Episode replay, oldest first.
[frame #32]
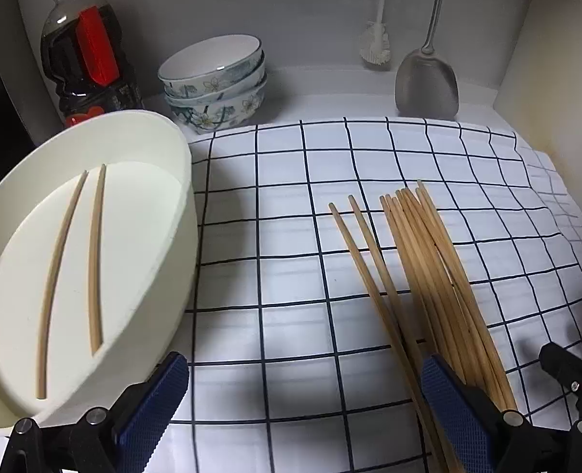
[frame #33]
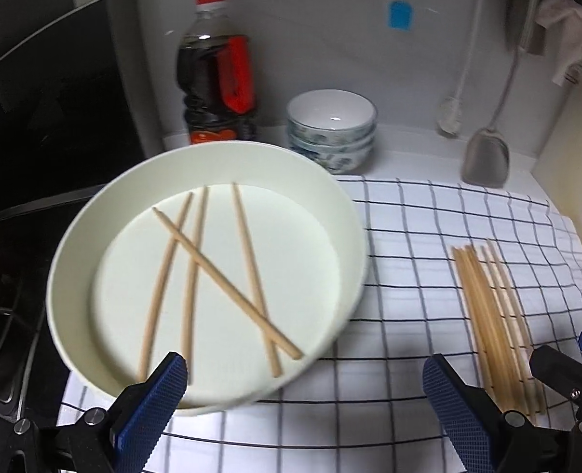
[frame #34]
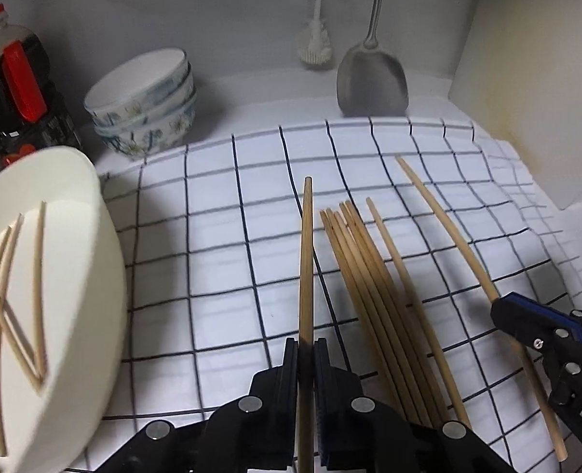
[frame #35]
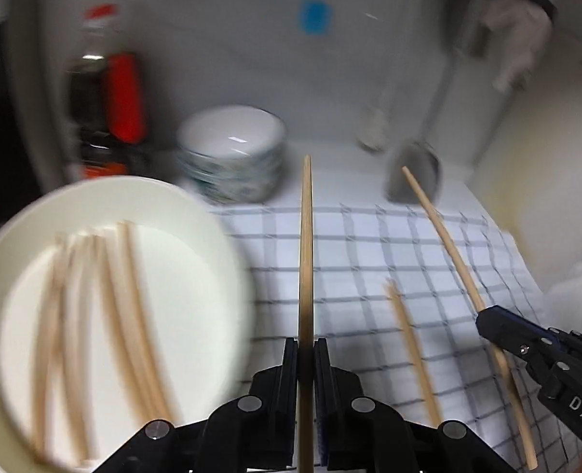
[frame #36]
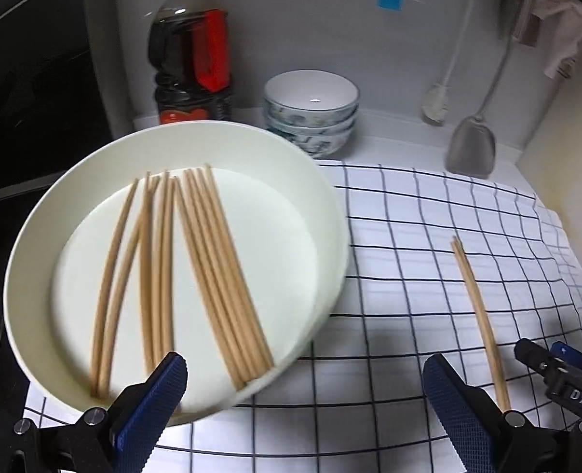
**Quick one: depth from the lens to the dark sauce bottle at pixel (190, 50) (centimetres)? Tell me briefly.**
Depth: 26 cm.

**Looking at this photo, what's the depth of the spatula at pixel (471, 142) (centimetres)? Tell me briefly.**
About 36 cm from the camera.

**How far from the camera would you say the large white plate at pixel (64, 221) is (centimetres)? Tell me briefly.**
24 cm from the camera.

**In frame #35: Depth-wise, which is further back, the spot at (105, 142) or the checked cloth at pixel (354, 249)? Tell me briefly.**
Farther: the checked cloth at pixel (354, 249)

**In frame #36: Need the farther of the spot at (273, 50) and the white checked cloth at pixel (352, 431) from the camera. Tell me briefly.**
The spot at (273, 50) lies farther out.

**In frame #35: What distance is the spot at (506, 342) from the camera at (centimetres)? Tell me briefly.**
Estimated at 13 cm.

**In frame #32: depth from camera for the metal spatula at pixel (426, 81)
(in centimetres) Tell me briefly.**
Its depth is about 30 cm.

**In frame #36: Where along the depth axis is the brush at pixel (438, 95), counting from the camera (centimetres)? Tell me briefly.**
Depth: 39 cm.

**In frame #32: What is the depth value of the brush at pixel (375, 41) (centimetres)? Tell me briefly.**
The depth is 33 cm.

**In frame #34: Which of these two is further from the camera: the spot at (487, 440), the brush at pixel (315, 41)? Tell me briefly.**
The farther one is the brush at pixel (315, 41).

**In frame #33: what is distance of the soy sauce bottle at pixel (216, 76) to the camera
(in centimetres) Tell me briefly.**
30 cm, roughly.

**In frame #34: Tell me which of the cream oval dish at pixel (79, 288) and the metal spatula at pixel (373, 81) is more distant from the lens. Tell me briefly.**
The metal spatula is the farther one.

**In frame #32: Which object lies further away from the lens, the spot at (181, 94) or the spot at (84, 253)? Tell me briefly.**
My answer is the spot at (181, 94).

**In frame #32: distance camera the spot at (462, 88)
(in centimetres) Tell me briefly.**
Roughly 39 cm from the viewpoint.

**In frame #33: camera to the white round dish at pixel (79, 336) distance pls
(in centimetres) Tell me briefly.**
About 20 cm from the camera.

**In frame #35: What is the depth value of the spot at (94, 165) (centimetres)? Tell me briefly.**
Looks like 27 cm.

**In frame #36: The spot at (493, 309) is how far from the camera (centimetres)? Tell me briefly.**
The depth is 26 cm.

